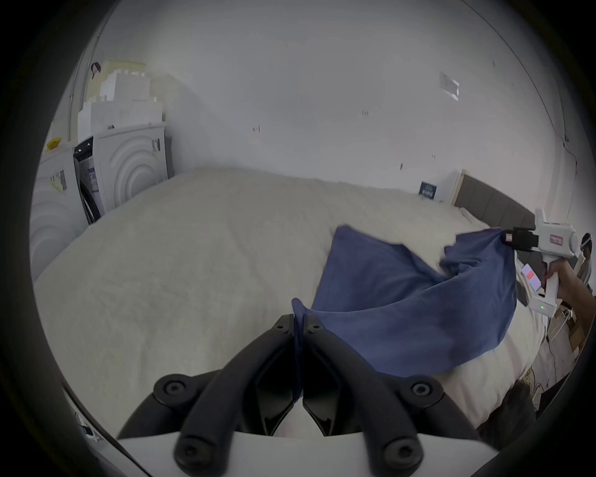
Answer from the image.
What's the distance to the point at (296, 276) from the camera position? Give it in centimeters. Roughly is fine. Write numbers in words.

Thirty-one centimetres.

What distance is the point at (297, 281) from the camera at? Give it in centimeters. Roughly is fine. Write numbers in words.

Thirty centimetres.

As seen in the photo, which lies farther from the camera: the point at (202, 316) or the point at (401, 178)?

The point at (401, 178).

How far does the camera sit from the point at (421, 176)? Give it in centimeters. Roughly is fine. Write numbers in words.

One hundred five centimetres.

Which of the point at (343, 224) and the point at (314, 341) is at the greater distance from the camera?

The point at (343, 224).

